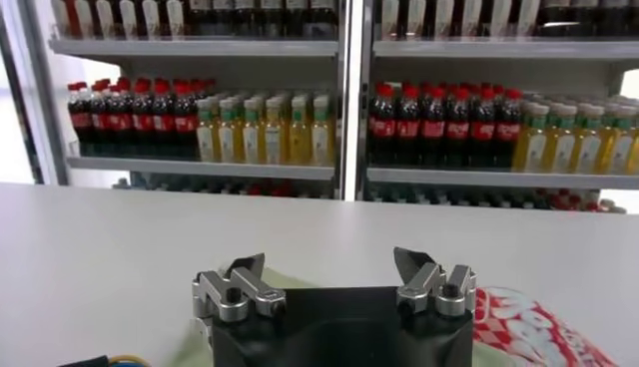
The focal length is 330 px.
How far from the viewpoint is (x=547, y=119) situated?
934mm

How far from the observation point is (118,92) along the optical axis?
1041 millimetres

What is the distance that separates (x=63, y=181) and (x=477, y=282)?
2.276 metres

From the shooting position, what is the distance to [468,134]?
96.6cm

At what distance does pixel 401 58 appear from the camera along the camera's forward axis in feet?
3.900

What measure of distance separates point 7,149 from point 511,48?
2.540 meters

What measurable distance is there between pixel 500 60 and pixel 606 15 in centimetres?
32.9

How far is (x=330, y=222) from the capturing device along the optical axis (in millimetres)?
448

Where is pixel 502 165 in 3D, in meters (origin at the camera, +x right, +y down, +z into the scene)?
(0.541, -0.060, 0.979)

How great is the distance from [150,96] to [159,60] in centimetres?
35.4

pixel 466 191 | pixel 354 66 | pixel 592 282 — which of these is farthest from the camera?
pixel 466 191

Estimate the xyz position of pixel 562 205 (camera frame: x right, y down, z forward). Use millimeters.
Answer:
(782, 69, 1058)

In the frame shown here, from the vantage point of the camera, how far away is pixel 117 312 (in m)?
0.270

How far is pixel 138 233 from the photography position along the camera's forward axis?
407 mm

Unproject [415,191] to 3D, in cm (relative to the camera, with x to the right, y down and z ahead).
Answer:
(33.8, 2.6, 119.0)

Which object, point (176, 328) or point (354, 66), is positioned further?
point (354, 66)

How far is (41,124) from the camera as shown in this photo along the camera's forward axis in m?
1.801

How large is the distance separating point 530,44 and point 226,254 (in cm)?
95.4

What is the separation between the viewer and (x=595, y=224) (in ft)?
1.498

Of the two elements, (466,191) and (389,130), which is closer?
(389,130)

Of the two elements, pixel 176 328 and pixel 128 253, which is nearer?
pixel 176 328

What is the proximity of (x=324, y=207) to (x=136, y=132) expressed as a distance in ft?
2.828

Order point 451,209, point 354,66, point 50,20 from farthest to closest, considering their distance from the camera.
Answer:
point 50,20 → point 354,66 → point 451,209
